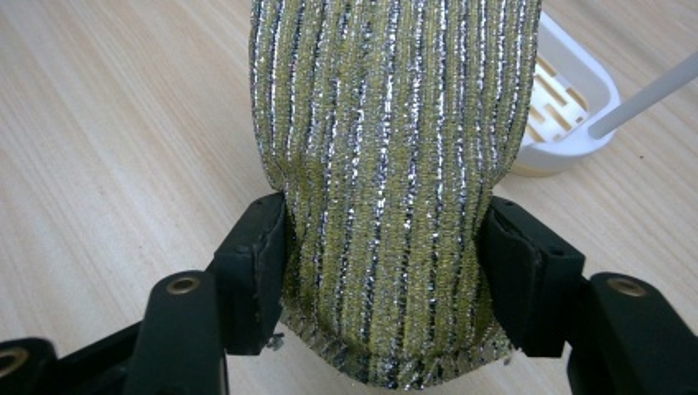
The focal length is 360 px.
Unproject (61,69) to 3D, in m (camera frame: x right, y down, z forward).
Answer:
(-0.159, -0.071, 0.197)

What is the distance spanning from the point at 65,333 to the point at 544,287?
19.0 centimetres

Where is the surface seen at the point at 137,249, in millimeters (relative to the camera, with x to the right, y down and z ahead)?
(-100, 25, 169)

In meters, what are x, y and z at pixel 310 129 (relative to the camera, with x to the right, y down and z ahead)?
(-0.009, -0.015, 0.080)

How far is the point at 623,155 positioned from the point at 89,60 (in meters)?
0.301

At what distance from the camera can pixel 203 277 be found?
6.8cm

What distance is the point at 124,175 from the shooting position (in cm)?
18.0

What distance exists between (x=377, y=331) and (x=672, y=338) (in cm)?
5.1

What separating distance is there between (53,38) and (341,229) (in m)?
0.229

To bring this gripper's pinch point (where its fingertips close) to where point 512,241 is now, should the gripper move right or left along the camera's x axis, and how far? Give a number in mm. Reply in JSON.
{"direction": "right", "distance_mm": 25}

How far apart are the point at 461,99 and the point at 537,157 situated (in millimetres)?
114

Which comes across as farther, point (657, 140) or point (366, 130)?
point (657, 140)

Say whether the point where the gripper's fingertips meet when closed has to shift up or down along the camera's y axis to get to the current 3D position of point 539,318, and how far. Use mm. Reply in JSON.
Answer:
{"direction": "down", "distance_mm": 17}

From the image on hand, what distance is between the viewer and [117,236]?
0.559 ft

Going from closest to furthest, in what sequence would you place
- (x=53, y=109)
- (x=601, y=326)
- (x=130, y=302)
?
(x=601, y=326) → (x=130, y=302) → (x=53, y=109)

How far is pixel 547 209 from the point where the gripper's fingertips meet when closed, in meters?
0.117

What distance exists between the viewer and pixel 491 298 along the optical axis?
0.084m

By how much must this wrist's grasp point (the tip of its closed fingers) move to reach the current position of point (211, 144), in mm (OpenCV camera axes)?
(-80, -34, 74)

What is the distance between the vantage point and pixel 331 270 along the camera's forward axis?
8.3 centimetres

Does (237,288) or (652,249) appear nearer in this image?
(237,288)

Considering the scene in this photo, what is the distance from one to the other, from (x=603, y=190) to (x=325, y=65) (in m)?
0.179

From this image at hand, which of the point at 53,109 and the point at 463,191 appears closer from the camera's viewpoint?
the point at 463,191

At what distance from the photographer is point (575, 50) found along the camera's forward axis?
0.183 meters

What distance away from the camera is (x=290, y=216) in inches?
3.51

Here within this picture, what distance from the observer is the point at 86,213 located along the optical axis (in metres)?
0.174

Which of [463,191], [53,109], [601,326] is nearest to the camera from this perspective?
[601,326]

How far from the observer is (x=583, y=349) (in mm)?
64
